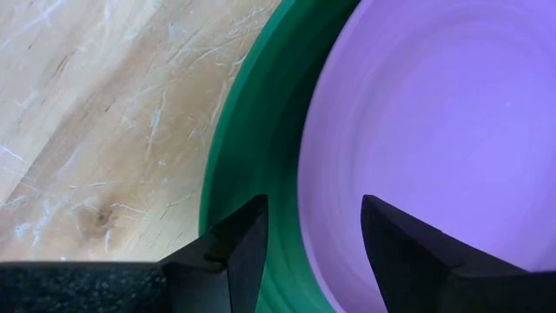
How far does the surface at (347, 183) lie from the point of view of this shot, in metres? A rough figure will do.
about 0.14 metres
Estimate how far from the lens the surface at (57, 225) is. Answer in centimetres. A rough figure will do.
about 12 centimetres
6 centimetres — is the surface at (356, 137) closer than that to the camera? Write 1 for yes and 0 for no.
0
